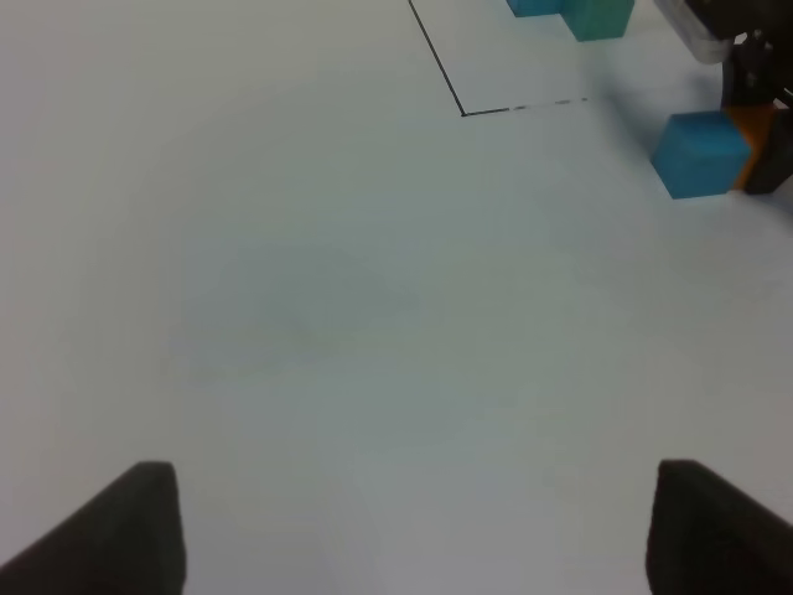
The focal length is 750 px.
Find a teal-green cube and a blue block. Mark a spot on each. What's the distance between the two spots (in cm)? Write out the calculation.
Teal-green cube: pixel (592, 19), depth: about 58.1 cm
Blue block: pixel (703, 151), depth: about 46.3 cm
Gap in the image plane: about 13.1 cm
Depth gap = 58.1 - 46.3 = 11.8 cm
Total distance = sqrt(gap in the image plane^2 + depth gap^2) = sqrt(13.1^2 + 11.8^2) = 17.6 cm
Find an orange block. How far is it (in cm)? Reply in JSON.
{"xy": [752, 120], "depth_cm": 47.4}
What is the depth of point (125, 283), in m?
0.416
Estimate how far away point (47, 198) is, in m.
0.450
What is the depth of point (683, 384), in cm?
40.3
